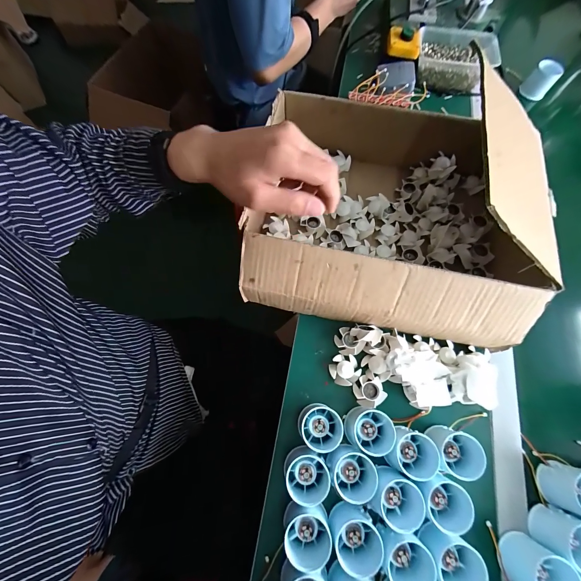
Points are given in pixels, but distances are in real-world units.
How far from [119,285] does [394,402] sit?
70.3cm

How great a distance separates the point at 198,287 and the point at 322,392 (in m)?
0.518

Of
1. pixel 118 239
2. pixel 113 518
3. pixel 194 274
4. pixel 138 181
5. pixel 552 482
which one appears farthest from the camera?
pixel 194 274

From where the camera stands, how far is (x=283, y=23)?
1.874ft

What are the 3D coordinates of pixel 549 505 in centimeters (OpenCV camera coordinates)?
(33.7, 27.9, 35.6)

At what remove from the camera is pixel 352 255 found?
34.6 centimetres

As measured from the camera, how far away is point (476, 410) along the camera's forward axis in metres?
0.396

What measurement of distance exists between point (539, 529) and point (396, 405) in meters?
0.208

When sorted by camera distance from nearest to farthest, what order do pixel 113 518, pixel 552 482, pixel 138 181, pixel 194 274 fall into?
1. pixel 138 181
2. pixel 552 482
3. pixel 113 518
4. pixel 194 274

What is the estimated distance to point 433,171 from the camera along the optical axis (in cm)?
49.1

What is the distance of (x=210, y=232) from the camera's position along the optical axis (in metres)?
0.687

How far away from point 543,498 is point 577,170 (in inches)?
62.67

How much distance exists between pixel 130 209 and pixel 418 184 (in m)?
0.486

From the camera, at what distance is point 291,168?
0.227 meters

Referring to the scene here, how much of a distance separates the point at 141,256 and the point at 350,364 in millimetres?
587

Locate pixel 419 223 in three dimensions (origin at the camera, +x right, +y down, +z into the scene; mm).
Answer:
(226, -118, 480)

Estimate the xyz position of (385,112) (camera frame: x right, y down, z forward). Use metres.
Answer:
(0.151, -0.284, 0.437)

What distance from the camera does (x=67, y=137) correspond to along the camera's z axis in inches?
12.31

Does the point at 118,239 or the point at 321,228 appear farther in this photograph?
the point at 118,239

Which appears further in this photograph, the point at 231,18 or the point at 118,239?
the point at 231,18

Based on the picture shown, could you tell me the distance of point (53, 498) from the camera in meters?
0.350

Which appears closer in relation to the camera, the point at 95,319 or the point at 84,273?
the point at 95,319

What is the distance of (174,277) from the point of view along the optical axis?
2.475 feet
